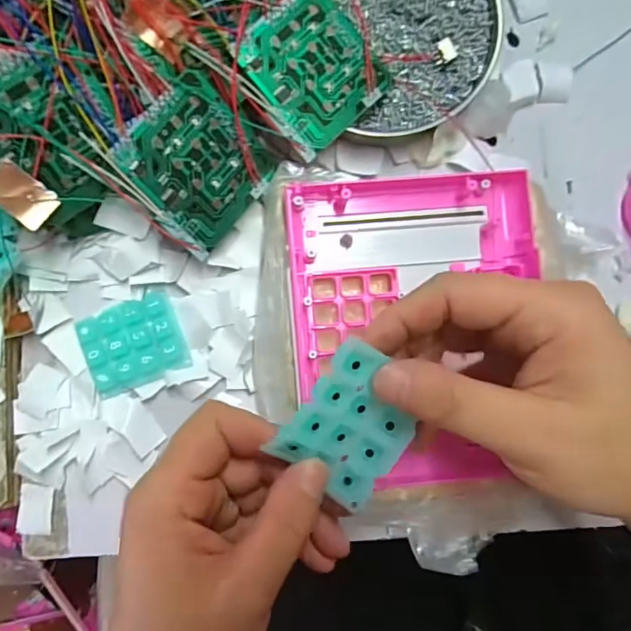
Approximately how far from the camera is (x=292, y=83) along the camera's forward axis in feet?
0.913

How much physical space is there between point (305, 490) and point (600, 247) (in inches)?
9.06

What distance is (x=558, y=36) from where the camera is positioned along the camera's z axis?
33.1cm

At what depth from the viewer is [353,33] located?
28.9cm

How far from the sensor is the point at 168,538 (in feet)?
0.551

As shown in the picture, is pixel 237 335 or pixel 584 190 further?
pixel 584 190

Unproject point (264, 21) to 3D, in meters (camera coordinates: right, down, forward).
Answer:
(-0.028, -0.157, 0.274)

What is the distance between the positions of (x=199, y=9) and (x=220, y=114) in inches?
1.88

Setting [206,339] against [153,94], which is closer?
[153,94]

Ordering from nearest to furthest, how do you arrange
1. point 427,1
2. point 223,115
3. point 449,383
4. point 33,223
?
1. point 449,383
2. point 33,223
3. point 223,115
4. point 427,1

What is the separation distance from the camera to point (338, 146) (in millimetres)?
307

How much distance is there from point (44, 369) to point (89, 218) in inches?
3.70

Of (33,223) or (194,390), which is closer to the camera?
(33,223)

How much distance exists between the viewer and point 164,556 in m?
0.166

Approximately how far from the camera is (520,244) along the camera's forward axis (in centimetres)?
27.9

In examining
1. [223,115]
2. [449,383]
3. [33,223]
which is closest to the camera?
[449,383]

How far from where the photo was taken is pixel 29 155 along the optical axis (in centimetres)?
24.4

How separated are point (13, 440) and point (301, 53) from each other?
27.4 cm

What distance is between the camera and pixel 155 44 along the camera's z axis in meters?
0.256

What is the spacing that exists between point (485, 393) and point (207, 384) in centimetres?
17.1

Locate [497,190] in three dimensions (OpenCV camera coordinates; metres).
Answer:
(0.100, -0.068, 0.281)

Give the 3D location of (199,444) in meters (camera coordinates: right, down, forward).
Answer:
(-0.045, 0.050, 0.183)

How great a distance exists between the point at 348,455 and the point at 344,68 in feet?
0.710
